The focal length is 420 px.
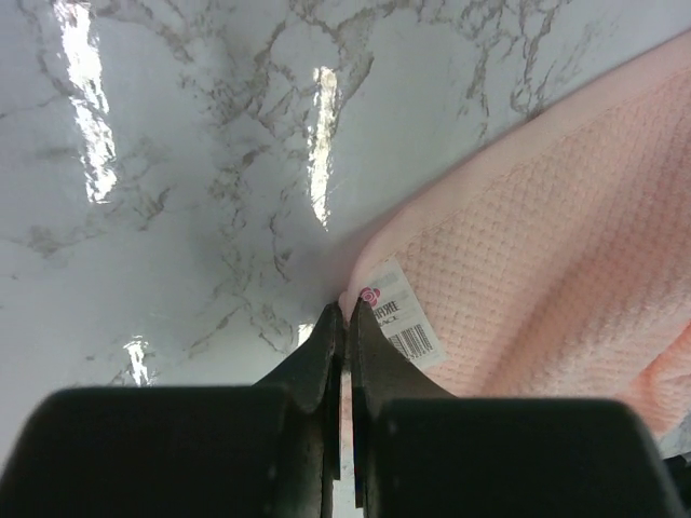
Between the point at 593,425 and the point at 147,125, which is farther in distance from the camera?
the point at 147,125

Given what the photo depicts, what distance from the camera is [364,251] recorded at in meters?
0.141

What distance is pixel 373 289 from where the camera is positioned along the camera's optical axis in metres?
0.148

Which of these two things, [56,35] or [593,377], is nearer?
[56,35]

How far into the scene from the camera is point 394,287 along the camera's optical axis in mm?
150

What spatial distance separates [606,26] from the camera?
0.127 m

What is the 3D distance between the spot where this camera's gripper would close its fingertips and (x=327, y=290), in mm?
11

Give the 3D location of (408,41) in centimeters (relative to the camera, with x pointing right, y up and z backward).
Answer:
(1.5, 5.9, -11.2)

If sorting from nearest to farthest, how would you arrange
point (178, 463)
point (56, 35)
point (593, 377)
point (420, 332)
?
1. point (178, 463)
2. point (56, 35)
3. point (420, 332)
4. point (593, 377)

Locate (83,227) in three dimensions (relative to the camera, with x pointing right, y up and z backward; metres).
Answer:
(-0.071, 0.009, -0.111)

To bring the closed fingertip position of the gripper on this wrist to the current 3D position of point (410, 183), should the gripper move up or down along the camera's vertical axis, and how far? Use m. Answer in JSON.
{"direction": "up", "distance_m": 0.043}

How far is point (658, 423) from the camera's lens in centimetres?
22.2

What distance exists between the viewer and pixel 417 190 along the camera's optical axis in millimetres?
136

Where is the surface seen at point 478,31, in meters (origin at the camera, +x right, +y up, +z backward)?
(0.035, 0.064, -0.116)

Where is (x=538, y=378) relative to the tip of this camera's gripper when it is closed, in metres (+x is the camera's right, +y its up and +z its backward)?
(0.078, -0.030, -0.024)

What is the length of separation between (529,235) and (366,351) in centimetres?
8.6

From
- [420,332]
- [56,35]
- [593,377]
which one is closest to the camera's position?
[56,35]

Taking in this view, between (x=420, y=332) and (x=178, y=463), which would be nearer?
(x=178, y=463)

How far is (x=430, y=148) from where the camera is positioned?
0.130m

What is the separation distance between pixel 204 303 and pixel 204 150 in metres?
0.049

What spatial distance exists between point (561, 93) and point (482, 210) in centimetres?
4.4

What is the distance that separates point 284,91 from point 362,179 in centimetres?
3.4

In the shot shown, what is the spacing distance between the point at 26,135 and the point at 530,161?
0.142 m

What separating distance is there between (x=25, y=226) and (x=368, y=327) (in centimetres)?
9.3

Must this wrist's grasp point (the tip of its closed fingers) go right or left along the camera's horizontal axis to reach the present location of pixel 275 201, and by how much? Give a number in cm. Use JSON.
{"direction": "left", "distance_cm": 2.0}

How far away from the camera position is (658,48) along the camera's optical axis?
136mm

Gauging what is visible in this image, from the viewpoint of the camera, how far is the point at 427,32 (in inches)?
4.43
